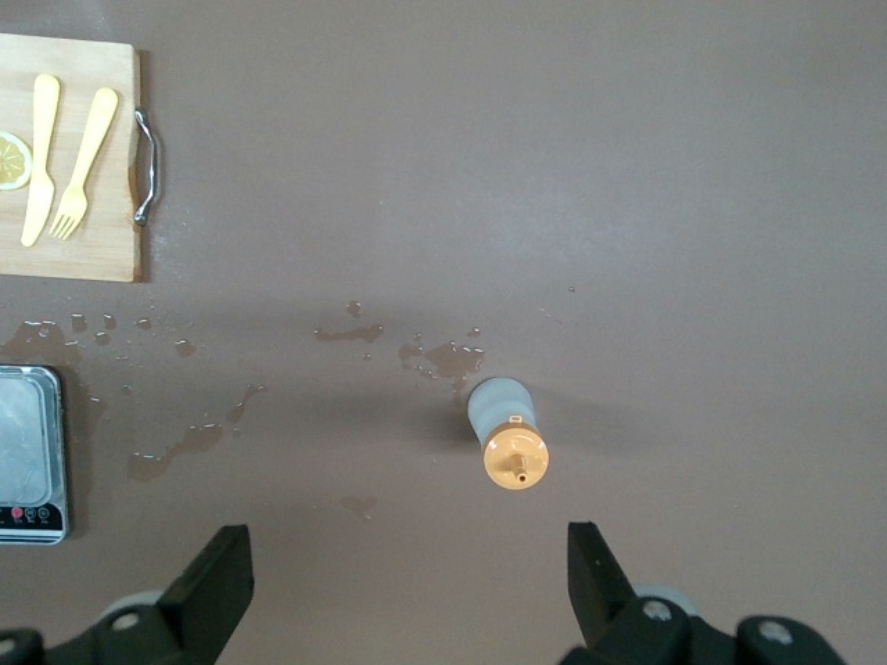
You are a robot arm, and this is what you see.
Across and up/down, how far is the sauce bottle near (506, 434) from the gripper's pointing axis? Aligning the claw with the sauce bottle near (506, 434) in the gripper's frame takes 6.2 cm right and 5.3 cm down.
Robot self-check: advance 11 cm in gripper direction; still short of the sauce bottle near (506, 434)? yes
